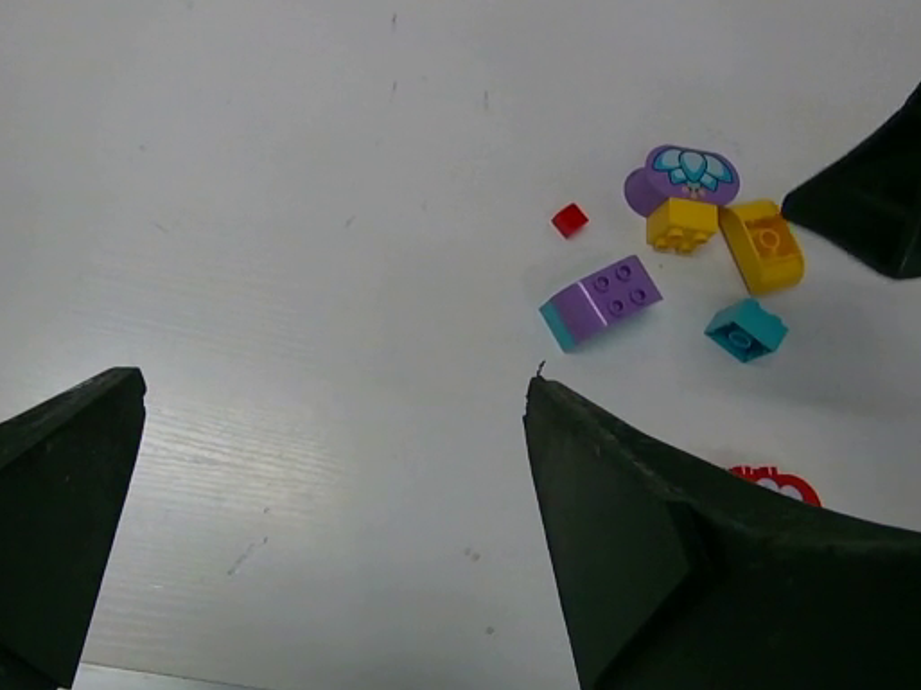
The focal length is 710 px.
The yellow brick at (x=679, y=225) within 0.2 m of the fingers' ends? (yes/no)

No.

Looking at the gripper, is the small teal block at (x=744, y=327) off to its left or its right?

Right.

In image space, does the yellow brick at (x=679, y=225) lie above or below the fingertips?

Above.

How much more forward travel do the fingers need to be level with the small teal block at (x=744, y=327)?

17.8 cm.

